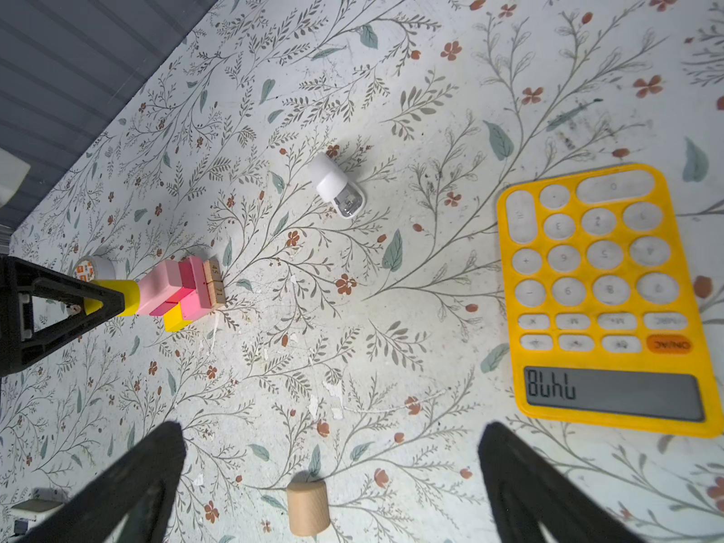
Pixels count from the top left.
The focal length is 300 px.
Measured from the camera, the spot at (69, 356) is 439 millimetres away.
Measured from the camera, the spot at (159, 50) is 474 millimetres away.
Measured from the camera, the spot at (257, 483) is 277 millimetres away.
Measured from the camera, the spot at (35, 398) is 461 millimetres away.
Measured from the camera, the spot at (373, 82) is 292 millimetres away.
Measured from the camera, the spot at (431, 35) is 275 millimetres away.
